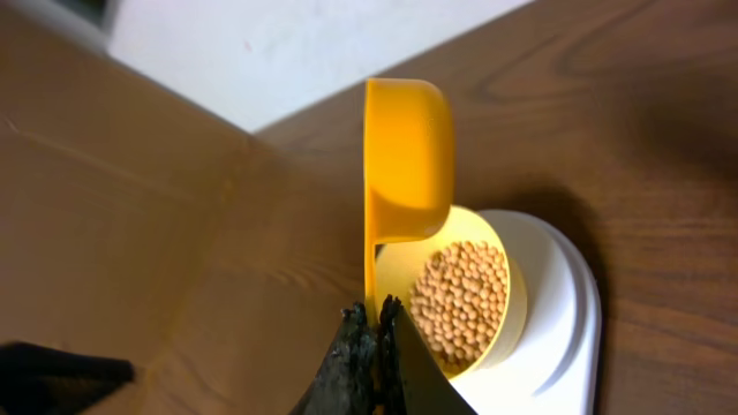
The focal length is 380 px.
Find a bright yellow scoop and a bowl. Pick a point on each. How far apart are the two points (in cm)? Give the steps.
Bright yellow scoop: pixel (408, 130), depth: about 11.4 cm
Bowl: pixel (404, 257), depth: about 30.1 cm
Difference across the image: about 6.7 cm
Depth difference = 30.1 - 11.4 = 18.7 cm
Total distance = sqrt(difference across the image^2 + depth difference^2) = sqrt(6.7^2 + 18.7^2) = 19.9 cm
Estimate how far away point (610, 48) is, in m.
0.32
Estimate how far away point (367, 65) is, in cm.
58.8
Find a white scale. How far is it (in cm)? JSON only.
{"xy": [539, 384], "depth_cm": 22.2}
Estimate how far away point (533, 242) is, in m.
0.25
